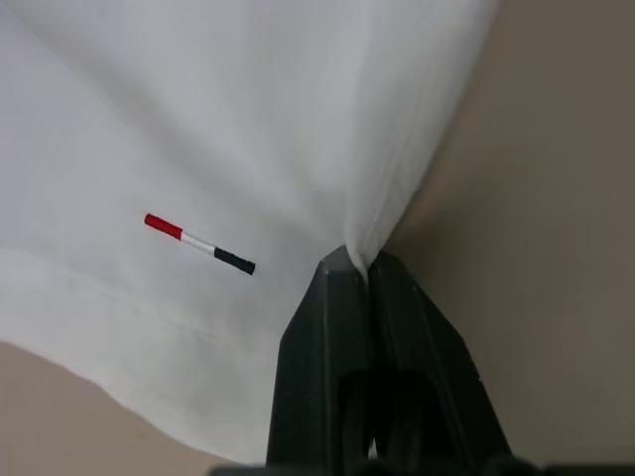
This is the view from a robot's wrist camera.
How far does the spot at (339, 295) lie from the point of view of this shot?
Estimated at 7.0 cm.
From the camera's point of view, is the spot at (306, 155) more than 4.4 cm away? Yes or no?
Yes.
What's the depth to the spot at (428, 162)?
It's about 8.1 cm away.
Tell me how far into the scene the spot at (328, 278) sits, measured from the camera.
Around 7.4 cm.
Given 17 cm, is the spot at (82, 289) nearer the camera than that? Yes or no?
Yes.
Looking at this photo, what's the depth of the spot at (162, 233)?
Roughly 10.5 cm from the viewpoint.
